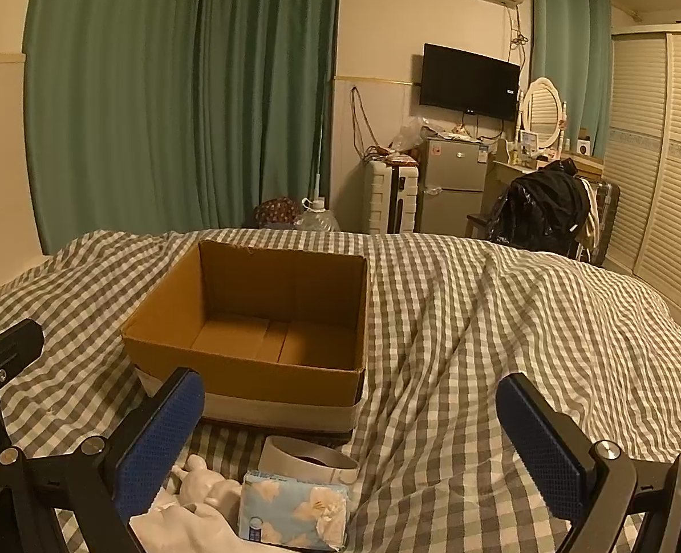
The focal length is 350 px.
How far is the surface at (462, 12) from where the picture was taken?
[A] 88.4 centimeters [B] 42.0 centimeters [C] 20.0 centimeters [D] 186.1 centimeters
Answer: [D]
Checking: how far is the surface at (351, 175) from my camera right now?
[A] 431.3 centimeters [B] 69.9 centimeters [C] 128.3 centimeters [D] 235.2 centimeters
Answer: [D]
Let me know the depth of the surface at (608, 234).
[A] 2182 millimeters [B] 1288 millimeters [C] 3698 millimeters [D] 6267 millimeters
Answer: [A]
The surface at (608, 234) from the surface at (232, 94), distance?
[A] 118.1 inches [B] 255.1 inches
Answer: [A]
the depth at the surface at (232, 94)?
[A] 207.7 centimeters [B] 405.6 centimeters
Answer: [A]
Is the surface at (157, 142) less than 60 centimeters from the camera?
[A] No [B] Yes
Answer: [A]
